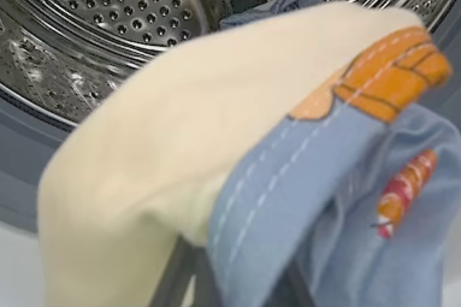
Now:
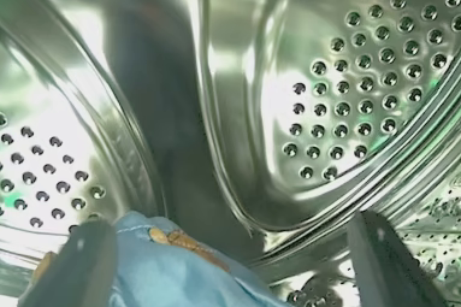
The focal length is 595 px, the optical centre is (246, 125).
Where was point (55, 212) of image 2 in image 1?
[159, 30]
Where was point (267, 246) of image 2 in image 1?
hidden
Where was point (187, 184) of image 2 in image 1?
[245, 1]
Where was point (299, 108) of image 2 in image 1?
out of view
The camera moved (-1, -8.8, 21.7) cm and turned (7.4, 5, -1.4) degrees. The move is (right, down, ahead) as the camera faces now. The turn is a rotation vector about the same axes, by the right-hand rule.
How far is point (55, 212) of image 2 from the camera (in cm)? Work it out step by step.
Same point in image 1: (159, 30)
Lens distortion: small
Without the rotation = (159, 30) rotated by (-7.4, -5, 1.4) degrees = (108, 104)
Disparity in y = 104 - 212 = -108 px
Pixels from centre = 104 - 125 = -21 px
Depth = (focal length · move down - pixels from centre · move ahead) / disparity = (595 · (-8.8) - (-21) · 21.7) / (-108) = (-5236 - (-455.7)) / (-108) = -4780.3 / (-108) = 44.3 cm
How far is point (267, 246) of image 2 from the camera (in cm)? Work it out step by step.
Same point in image 1: hidden, so can't triangulate
Depth ≈ 44.0 cm
